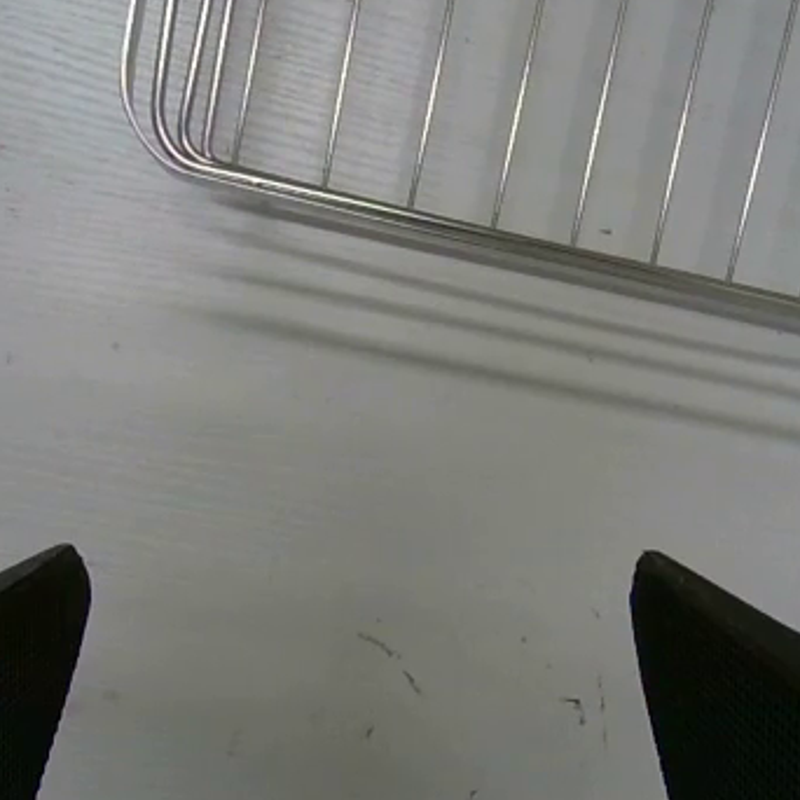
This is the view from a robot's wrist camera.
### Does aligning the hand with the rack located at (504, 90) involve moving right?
yes

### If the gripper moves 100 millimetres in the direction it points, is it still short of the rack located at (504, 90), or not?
yes

